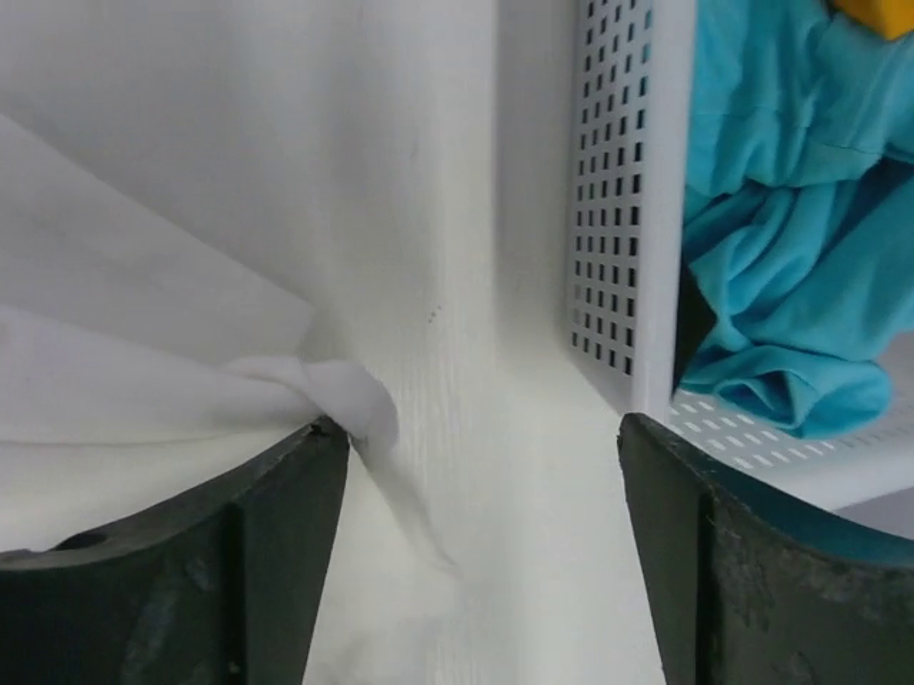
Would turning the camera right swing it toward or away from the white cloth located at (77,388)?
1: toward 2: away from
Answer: 2
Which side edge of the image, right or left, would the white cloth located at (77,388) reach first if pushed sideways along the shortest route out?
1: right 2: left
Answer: 2
